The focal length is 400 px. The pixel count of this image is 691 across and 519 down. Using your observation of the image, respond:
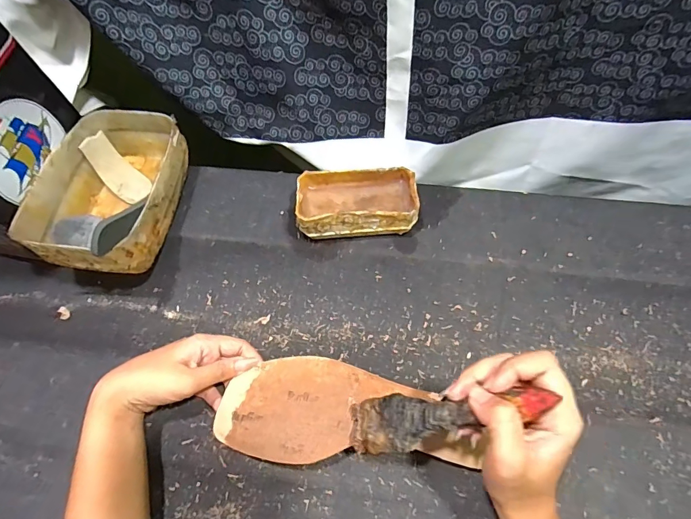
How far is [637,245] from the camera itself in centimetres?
42.3

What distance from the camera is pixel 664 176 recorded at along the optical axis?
2.085 ft

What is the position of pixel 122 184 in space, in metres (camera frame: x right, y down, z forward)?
(-0.261, -0.088, 0.473)

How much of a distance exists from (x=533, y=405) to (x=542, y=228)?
25.9 cm

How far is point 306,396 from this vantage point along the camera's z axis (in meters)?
0.342

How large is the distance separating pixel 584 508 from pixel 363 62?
499 mm

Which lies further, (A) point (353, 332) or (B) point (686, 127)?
(B) point (686, 127)

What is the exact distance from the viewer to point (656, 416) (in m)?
0.357

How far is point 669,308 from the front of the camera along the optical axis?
408mm

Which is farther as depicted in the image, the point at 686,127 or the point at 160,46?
the point at 686,127

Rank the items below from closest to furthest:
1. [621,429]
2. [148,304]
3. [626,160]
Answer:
1. [621,429]
2. [148,304]
3. [626,160]

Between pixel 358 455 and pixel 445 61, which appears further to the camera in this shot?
pixel 445 61

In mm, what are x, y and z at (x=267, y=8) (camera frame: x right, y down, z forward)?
(-91, -289, 467)

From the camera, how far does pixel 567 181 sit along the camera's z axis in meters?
0.661

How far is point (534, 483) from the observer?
232 millimetres

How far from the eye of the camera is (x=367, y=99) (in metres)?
0.531

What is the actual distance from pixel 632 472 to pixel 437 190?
1.038ft

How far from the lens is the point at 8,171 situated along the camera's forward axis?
385mm

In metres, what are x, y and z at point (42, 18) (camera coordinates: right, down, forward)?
(-0.379, -0.302, 0.506)

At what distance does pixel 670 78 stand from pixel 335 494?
0.603 metres

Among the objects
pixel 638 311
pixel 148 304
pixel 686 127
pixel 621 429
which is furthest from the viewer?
pixel 686 127

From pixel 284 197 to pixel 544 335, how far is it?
317 millimetres

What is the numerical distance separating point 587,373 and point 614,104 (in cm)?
36.7
